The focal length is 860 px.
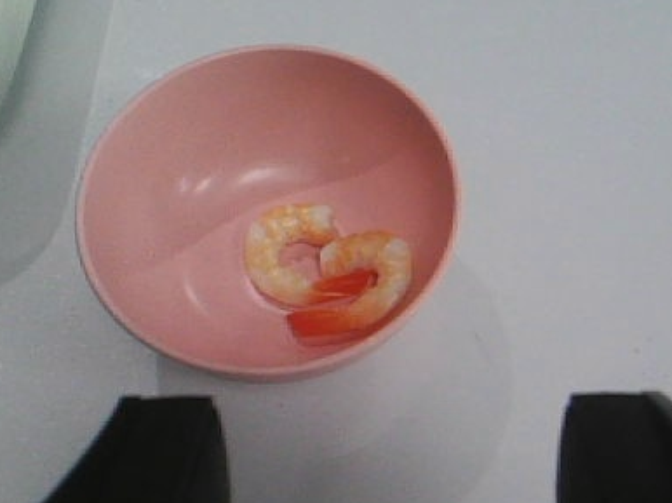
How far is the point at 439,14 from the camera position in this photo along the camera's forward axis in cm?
41.9

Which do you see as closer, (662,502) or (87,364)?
(662,502)

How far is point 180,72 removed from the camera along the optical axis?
1.080 ft

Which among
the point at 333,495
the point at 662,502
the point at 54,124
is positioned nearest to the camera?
the point at 662,502

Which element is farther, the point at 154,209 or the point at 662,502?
the point at 154,209

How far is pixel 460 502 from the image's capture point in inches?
12.35

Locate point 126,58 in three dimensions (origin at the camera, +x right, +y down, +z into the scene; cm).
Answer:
(-10.0, -9.2, 41.1)

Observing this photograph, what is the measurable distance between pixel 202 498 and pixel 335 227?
25.2 cm

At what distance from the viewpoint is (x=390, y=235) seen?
1.110 feet

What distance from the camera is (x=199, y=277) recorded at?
34.2 cm

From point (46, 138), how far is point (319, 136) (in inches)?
5.04

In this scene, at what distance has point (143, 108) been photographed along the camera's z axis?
1.070ft

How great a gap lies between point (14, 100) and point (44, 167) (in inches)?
1.64

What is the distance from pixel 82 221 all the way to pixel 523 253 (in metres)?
0.176

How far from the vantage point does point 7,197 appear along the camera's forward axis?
37.7 cm

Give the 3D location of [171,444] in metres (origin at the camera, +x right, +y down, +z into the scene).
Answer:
(-0.019, 0.022, 0.101)

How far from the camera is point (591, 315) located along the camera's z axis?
344mm
